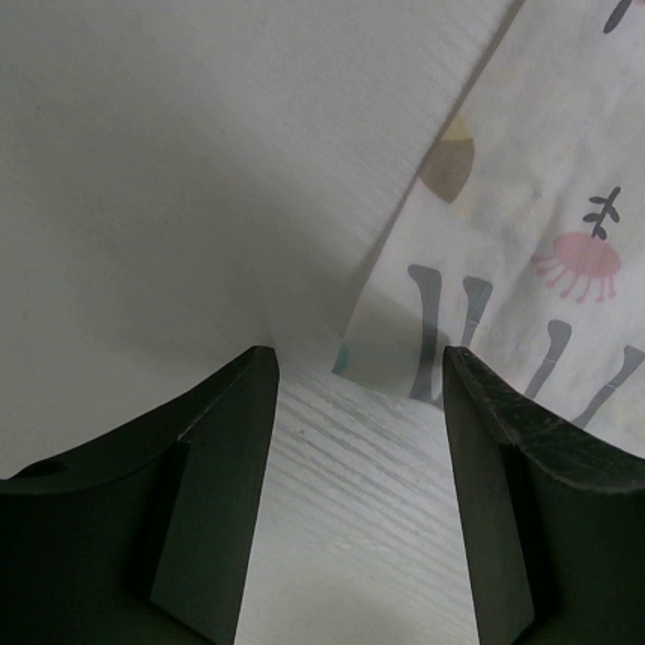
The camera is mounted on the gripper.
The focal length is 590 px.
**Give the horizontal offset in the image from the fingertips to the animal-and-leaf patterned cloth seen at column 626, row 220. Use centimetres.**
Right: 7cm

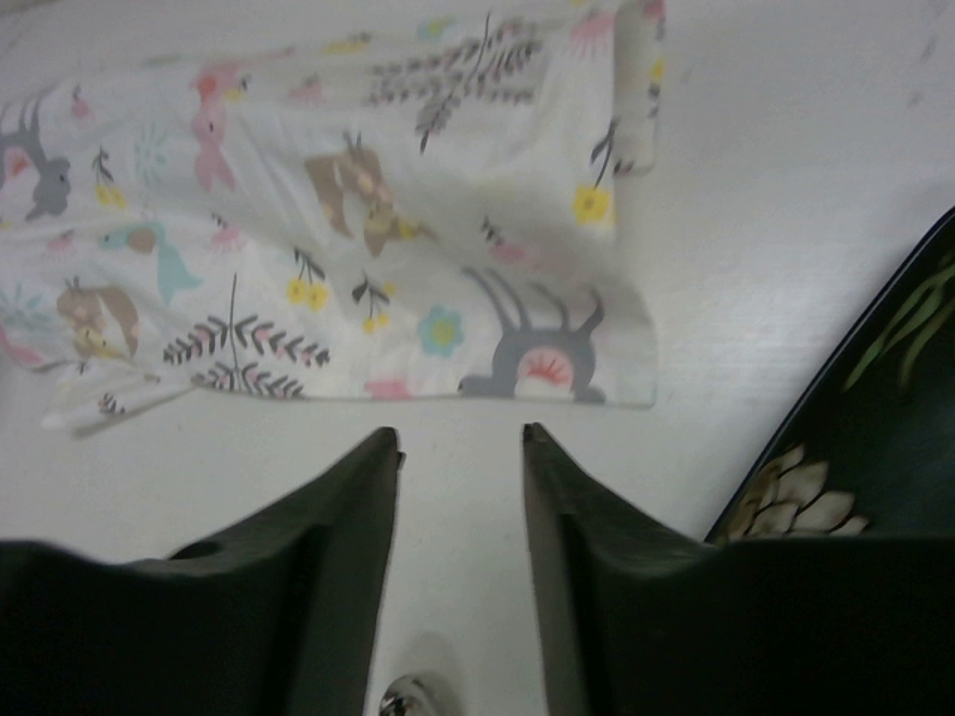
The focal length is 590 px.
**Give the horizontal offset in the image from the fingertips to the animal-and-leaf patterned cloth seen at column 369, row 215. Use centimetres.**
Left: 5cm

